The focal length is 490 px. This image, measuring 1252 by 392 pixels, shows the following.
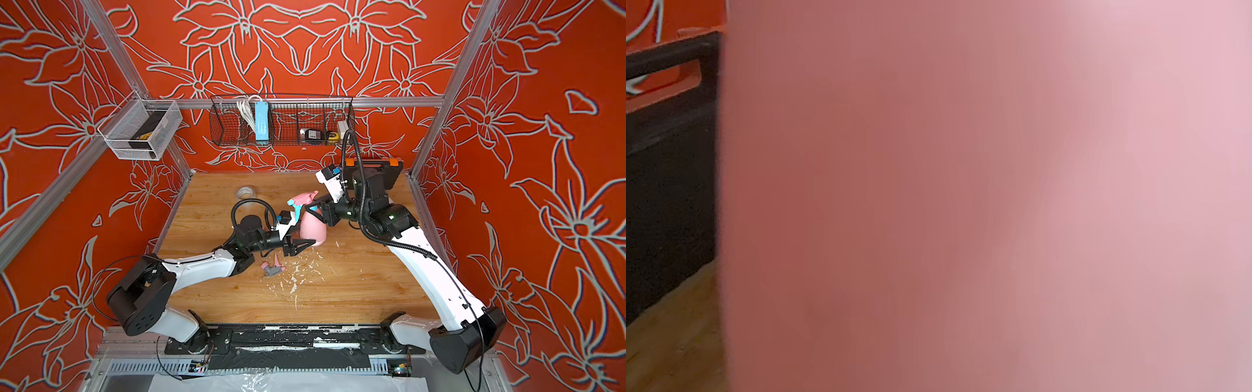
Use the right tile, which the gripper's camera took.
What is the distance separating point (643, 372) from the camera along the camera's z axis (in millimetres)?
412

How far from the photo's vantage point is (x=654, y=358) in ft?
1.387

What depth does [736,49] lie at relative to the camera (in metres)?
0.056

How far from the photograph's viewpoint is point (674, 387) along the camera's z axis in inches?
15.65

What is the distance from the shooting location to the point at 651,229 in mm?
448
